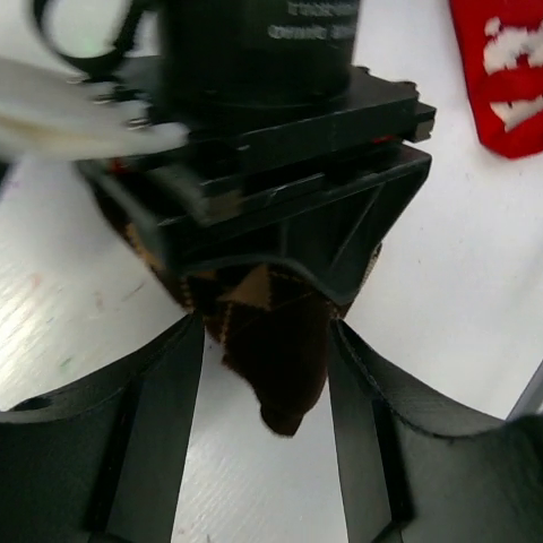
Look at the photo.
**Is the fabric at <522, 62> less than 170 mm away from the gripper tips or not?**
Nope

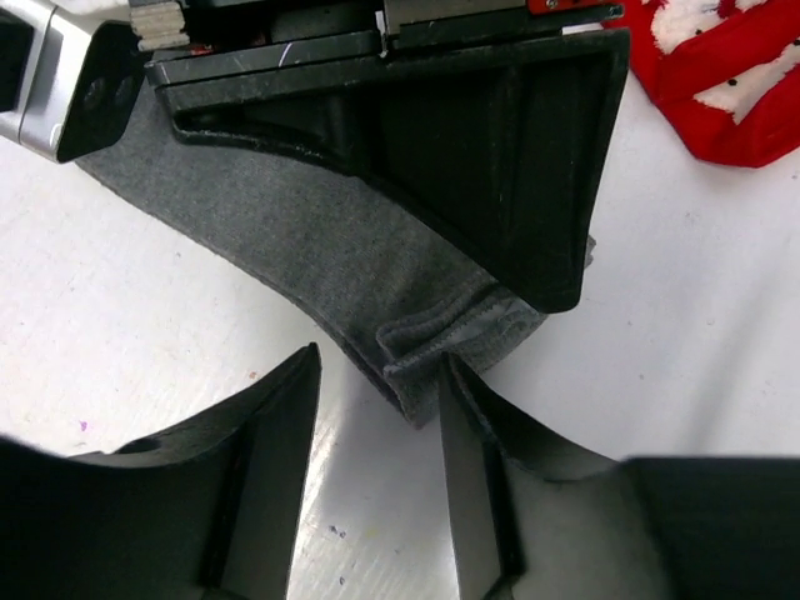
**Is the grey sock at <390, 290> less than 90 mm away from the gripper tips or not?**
Yep

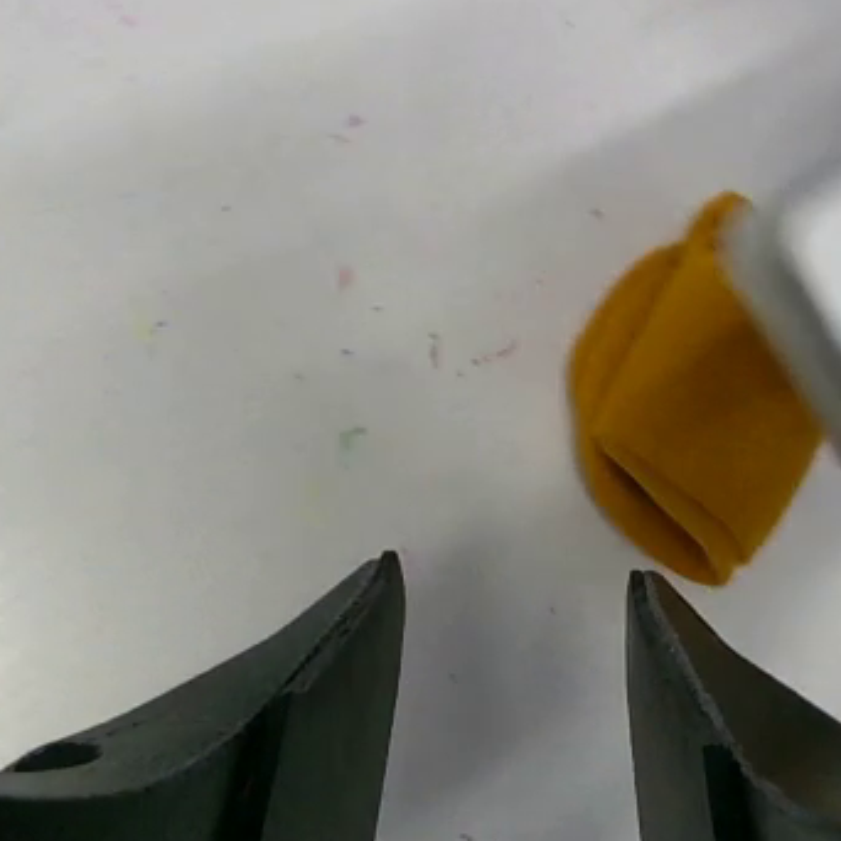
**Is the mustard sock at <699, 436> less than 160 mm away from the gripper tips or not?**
Yep

